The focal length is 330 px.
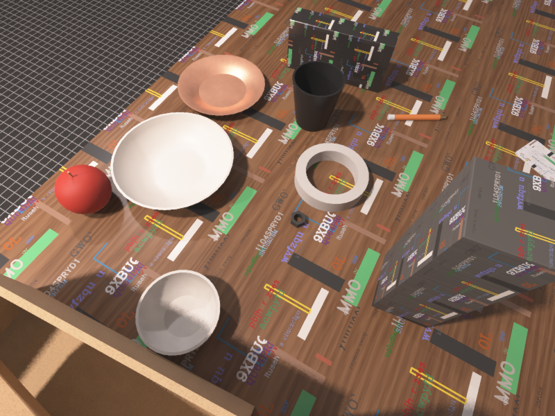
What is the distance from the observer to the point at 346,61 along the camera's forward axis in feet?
1.825

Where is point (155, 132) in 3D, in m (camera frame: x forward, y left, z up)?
(0.503, 0.186, 0.115)

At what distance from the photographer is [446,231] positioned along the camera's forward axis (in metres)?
0.252

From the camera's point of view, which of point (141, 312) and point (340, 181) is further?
point (340, 181)

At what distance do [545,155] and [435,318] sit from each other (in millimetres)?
370

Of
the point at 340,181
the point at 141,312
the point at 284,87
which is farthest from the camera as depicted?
the point at 284,87

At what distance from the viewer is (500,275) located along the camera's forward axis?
0.787 ft

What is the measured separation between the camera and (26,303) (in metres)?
0.234

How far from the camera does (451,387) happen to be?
36.8 centimetres

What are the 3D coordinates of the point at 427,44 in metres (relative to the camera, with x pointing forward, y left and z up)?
(0.656, -0.297, 0.326)

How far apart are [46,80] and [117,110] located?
423 mm

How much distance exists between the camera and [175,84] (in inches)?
22.87

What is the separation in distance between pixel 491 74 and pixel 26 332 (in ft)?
2.721

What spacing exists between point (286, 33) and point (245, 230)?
1.429ft

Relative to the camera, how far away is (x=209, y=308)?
39.2 centimetres

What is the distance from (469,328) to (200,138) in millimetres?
447

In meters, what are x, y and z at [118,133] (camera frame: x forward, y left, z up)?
(0.525, 0.252, 0.119)

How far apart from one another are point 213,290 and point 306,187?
186 mm

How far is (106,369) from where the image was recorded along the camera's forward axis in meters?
0.363

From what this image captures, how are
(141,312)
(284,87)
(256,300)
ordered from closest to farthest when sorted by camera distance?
1. (141,312)
2. (256,300)
3. (284,87)

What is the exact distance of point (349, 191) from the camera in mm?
458

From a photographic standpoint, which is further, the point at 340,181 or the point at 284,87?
the point at 284,87
